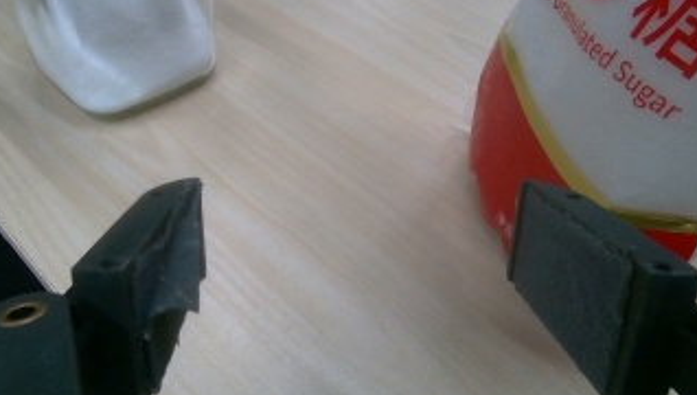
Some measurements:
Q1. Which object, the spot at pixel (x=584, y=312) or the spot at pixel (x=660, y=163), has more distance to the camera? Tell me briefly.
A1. The spot at pixel (x=660, y=163) is deeper.

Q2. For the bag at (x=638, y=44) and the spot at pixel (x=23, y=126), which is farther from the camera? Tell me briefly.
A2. The spot at pixel (x=23, y=126) is deeper.

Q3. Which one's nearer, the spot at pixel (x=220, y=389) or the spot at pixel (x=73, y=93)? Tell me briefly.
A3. The spot at pixel (x=220, y=389), by the look of it.

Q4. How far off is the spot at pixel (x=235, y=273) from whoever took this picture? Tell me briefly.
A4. Roughly 0.167 metres.

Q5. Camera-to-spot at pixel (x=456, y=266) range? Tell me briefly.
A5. 0.186 metres or so.

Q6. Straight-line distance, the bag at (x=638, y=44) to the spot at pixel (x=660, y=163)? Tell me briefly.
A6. I'd say 0.027 metres.

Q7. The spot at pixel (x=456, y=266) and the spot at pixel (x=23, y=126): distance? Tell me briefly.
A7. Close to 0.191 metres.

